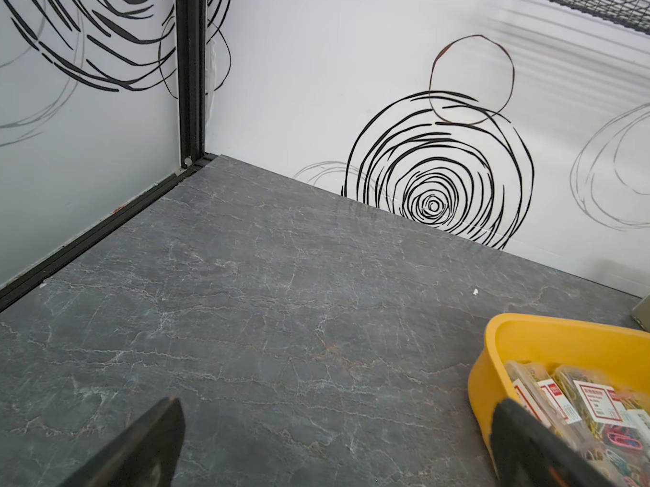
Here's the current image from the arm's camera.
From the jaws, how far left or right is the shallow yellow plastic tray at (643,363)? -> Right: 0.314 m.
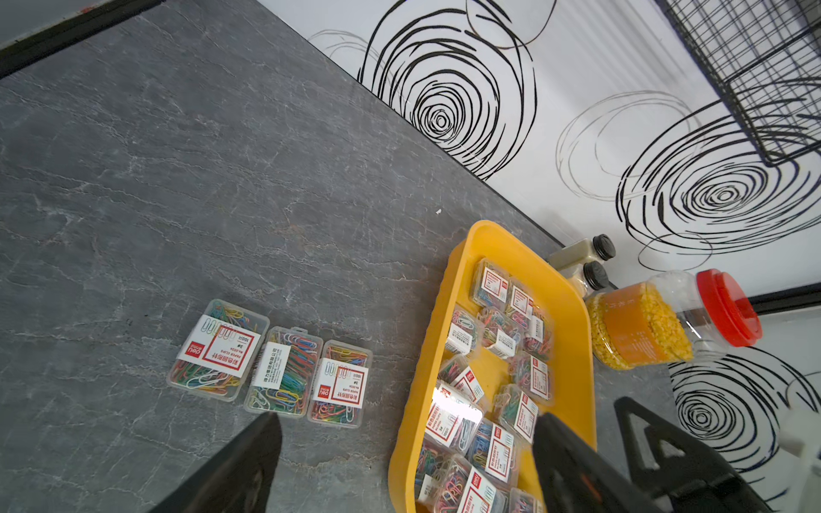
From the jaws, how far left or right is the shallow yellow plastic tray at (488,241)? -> Right: 0.121 m.
